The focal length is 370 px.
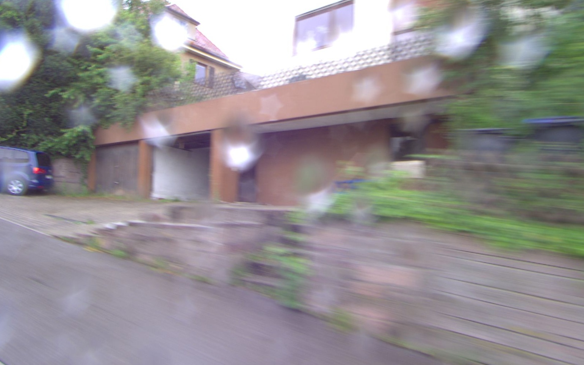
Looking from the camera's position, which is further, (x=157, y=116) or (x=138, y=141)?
(x=138, y=141)

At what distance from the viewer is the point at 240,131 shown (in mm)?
11973

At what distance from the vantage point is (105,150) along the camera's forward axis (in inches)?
598

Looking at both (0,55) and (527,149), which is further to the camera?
(0,55)

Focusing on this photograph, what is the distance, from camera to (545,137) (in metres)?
3.75

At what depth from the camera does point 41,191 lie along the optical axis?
1395cm

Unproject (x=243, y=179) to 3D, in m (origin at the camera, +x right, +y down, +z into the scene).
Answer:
(-1.59, -0.09, 12.10)

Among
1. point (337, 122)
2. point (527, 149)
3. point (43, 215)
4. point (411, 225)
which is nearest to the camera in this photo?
point (411, 225)

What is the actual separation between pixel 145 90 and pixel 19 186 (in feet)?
17.9

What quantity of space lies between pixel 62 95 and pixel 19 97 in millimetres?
1998

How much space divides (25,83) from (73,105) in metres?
1.76

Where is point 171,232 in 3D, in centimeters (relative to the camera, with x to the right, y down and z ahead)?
(-169, 66, 508)

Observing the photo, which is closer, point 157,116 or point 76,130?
point 157,116

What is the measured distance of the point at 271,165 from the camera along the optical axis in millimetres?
12464

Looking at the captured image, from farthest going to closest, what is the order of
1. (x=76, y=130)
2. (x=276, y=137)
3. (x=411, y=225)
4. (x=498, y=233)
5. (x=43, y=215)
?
(x=76, y=130) → (x=276, y=137) → (x=43, y=215) → (x=411, y=225) → (x=498, y=233)

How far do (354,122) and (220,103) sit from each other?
407 cm

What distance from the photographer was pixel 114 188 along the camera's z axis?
48.0 feet

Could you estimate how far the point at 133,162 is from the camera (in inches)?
553

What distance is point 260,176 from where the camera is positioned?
41.5ft

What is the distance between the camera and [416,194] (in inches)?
166

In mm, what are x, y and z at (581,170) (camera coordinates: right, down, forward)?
(2328, -87, 3199)

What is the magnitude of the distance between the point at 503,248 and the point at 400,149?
760cm

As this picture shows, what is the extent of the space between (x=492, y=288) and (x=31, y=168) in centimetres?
1432
